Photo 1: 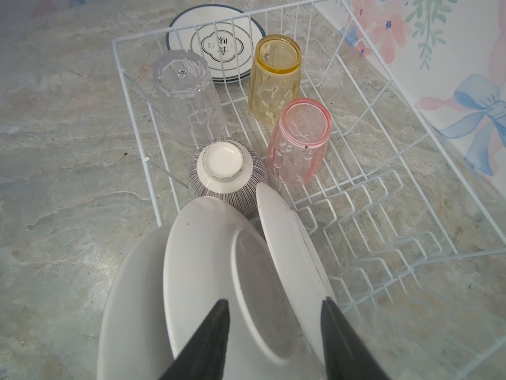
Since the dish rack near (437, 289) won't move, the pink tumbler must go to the right in the image to meet it.
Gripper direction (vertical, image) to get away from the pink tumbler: down.
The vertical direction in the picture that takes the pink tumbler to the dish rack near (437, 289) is down.
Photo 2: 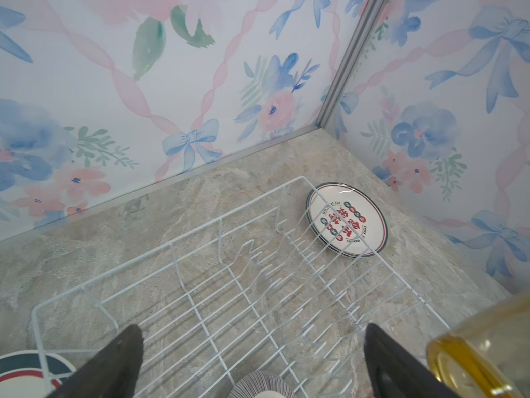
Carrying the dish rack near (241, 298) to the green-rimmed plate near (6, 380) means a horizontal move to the left in the frame.
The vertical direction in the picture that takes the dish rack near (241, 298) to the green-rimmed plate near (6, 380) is down.
